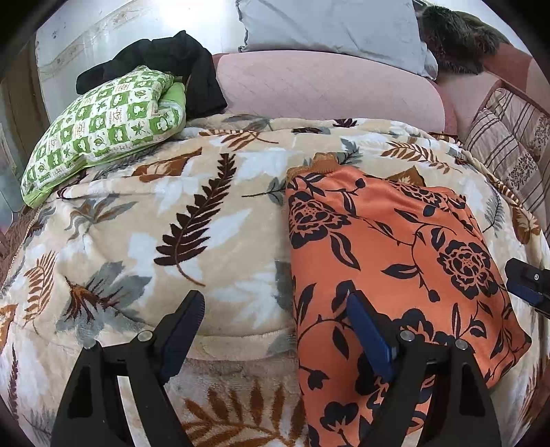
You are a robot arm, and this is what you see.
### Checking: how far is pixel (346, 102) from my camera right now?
about 39.7 centimetres

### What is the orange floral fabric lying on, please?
A cream leaf-print blanket

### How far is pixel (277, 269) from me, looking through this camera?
about 20.2 centimetres

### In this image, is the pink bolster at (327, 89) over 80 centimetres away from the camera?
nope

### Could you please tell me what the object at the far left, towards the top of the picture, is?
A green and white pillow

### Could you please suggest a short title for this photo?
Robot grippers over a bed

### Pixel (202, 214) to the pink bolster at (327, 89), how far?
about 39.4 centimetres

